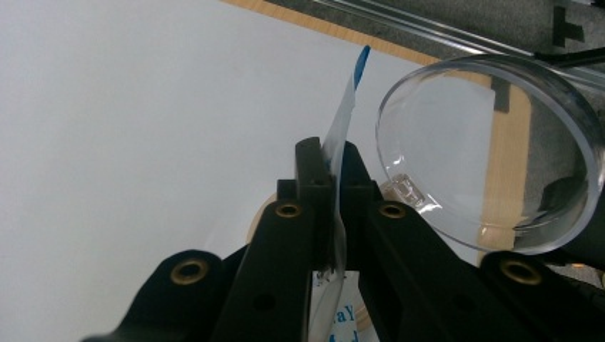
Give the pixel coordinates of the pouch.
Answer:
(340, 128)

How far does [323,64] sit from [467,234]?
0.210m

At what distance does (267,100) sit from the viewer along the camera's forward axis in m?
0.277

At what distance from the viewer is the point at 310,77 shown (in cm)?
28.7

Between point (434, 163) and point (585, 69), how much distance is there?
1380mm

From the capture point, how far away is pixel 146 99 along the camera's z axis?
26.5 cm

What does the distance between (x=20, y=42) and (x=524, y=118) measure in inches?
18.75

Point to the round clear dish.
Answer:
(491, 150)

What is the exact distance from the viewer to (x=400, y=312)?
0.204 ft

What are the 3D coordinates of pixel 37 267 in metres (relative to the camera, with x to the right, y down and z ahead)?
(-0.190, 0.069, 0.221)

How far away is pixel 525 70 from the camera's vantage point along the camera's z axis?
9.1 centimetres

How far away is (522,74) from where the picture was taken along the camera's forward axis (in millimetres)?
89

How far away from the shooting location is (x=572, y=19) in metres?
1.265

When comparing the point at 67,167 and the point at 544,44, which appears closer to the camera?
the point at 67,167

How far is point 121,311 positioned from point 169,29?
0.793ft

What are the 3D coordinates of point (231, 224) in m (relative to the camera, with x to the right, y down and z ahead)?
(-0.056, 0.042, 0.244)

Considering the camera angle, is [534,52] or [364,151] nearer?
[364,151]

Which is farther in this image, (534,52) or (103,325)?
(534,52)

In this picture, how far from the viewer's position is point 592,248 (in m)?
0.307
